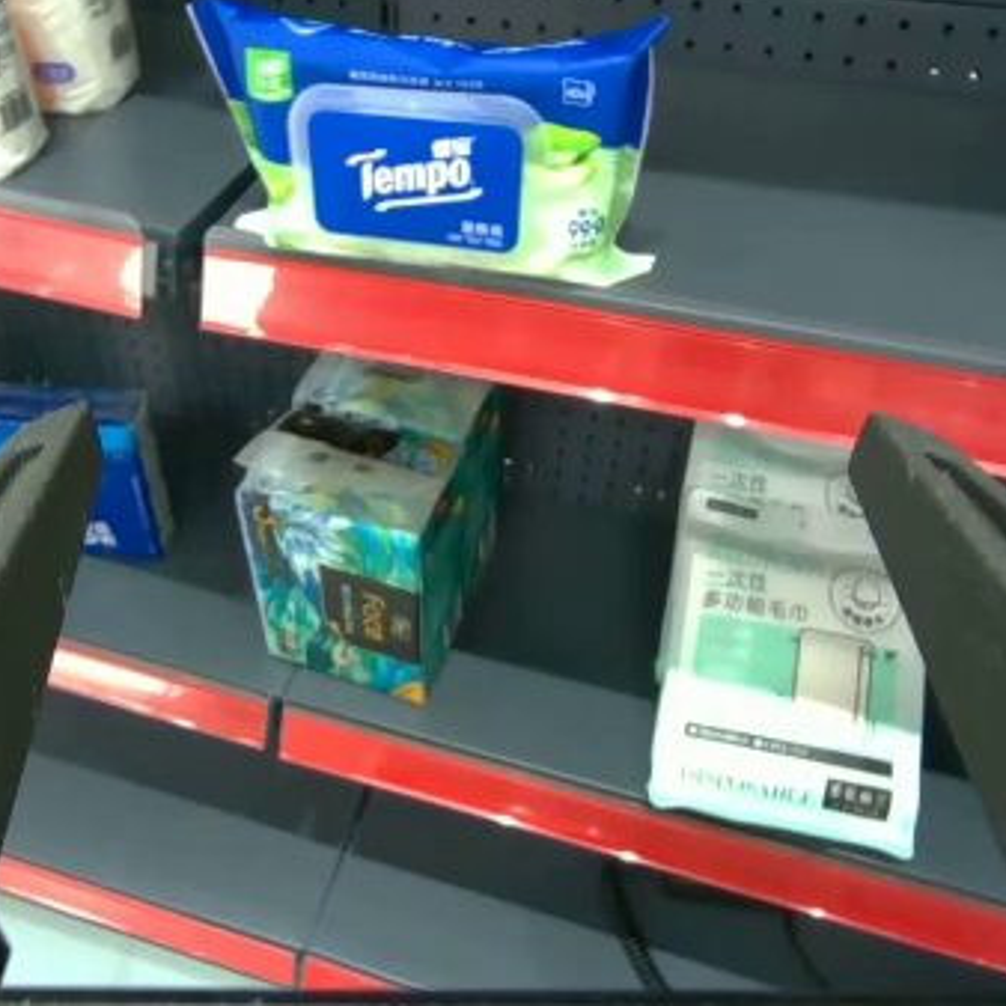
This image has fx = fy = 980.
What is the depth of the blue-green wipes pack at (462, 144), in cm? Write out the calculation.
Real span ≈ 17.3 cm
Opposite edges: (243, 136), (641, 152)
Apparent span = sqrt((641 - 243)^2 + (152 - 136)^2) = 398 px
Distance from the camera = focal length * real span / apparent span = 980 * 17.3 / 398 = 42.6 cm
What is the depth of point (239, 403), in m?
0.92
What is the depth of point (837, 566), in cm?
70.5
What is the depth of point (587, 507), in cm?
90.0
